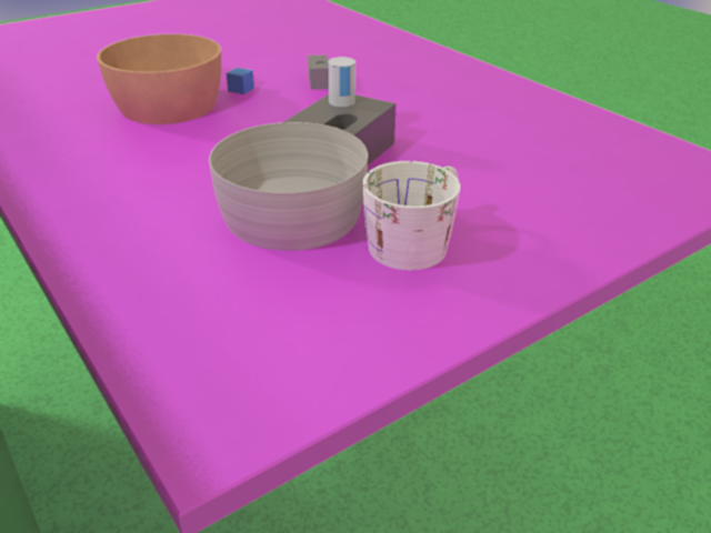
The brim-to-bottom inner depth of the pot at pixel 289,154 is 6.9 cm.
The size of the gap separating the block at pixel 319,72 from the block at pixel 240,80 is 9.0 cm.
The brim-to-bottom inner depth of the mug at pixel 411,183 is 7.1 cm.
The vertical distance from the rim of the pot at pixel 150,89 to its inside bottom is 8.0 cm.
